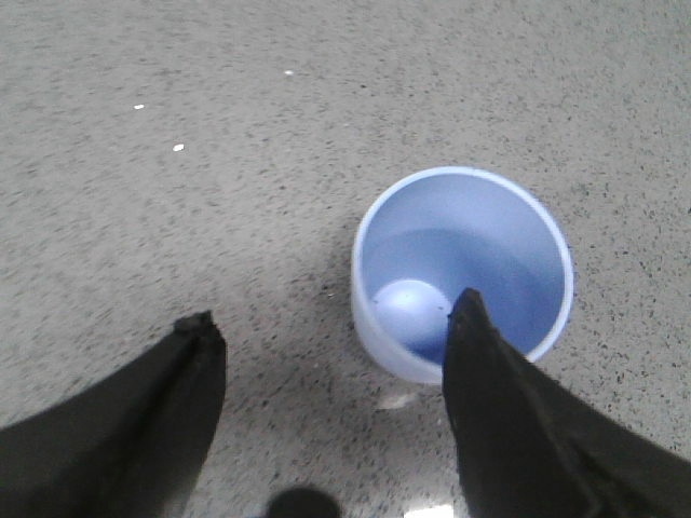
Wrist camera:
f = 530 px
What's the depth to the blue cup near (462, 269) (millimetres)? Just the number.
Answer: 265
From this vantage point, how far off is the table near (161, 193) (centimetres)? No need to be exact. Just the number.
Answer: 31
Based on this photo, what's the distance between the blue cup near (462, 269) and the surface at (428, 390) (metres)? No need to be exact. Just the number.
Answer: 0.07
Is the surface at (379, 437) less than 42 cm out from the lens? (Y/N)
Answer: Y
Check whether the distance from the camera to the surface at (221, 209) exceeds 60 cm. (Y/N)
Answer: N
